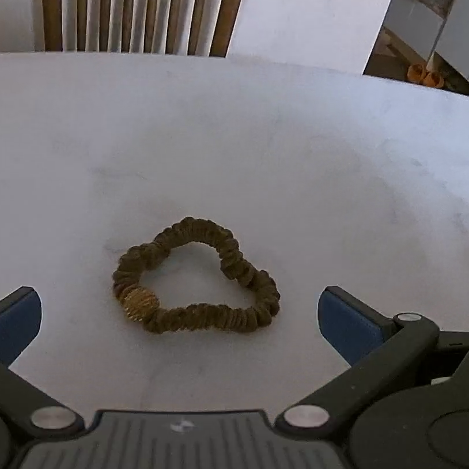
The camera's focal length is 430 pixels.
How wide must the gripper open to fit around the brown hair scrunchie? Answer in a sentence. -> The breadth of the brown hair scrunchie is about 77 mm.
